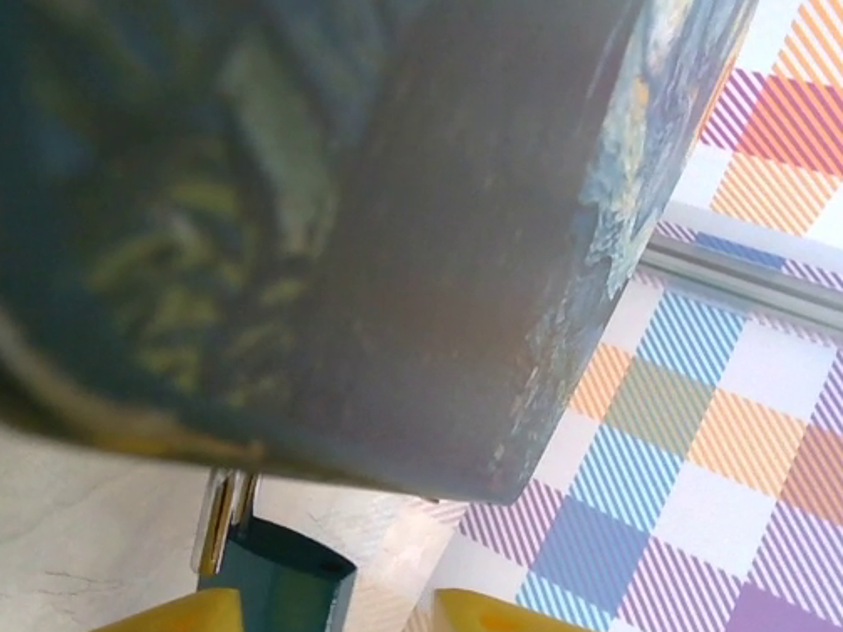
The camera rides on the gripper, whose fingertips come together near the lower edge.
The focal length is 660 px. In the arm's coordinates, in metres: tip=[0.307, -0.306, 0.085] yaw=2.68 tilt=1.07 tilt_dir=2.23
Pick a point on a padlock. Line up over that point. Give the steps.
Padlock: pixel (294, 582)
Spot straight below the gripper: (267, 582)
Error right in the image ≈ 0.003 m
Error up in the image ≈ -0.003 m
Image right, in the arm's axes = (cos(yaw), sin(yaw)) = (cos(2.68), sin(2.68)) = (-0.895, 0.445)
Image up, in the arm's axes = (-sin(yaw), cos(yaw)) = (-0.445, -0.895)
Move = error right * image right + error up * image up = 0.003 * (-0.895, 0.445) + (-0.003) * (-0.445, -0.895) = (-0.001, 0.004) m
New position = tip + move = (0.307, -0.306) + (-0.001, 0.004) = (0.306, -0.302) m
Length of the move = sqrt((-0.001)^2 + 0.004^2) = 0.004 m
Already lined up (within 0.02 m)? 0.004 < 0.02, so yes
